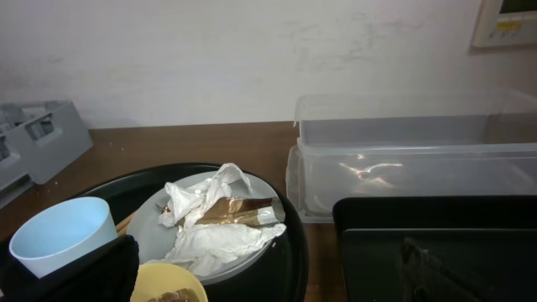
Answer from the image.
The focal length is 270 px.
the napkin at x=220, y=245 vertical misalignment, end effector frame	down: 0.16 m
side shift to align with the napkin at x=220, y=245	left: 0.05 m
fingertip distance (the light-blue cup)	0.27 m
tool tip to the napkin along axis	0.17 m
